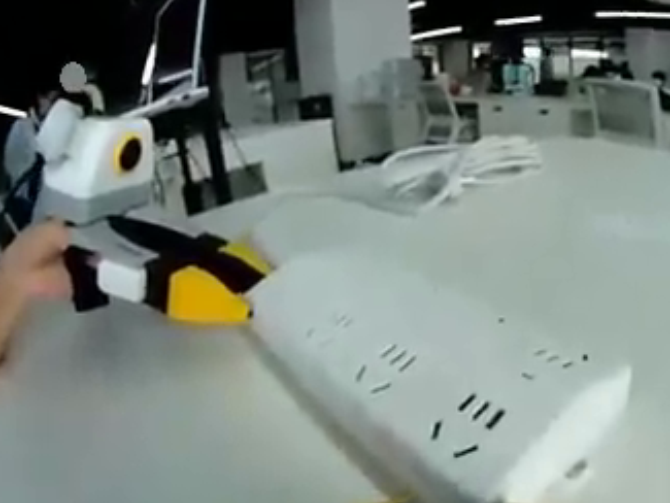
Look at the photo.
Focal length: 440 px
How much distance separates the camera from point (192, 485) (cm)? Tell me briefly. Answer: The z-distance from the camera to point (192, 485) is 15.3 cm.
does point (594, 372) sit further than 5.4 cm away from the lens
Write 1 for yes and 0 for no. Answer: 1
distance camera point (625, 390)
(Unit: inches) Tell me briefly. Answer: The distance between the lens and point (625, 390) is 5.1 in.
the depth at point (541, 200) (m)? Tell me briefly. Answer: In this image, the depth of point (541, 200) is roughly 0.441 m.
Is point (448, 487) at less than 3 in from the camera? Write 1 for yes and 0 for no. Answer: 0
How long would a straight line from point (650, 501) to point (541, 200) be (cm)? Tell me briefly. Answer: The distance separating point (650, 501) and point (541, 200) is roughly 39.2 cm.
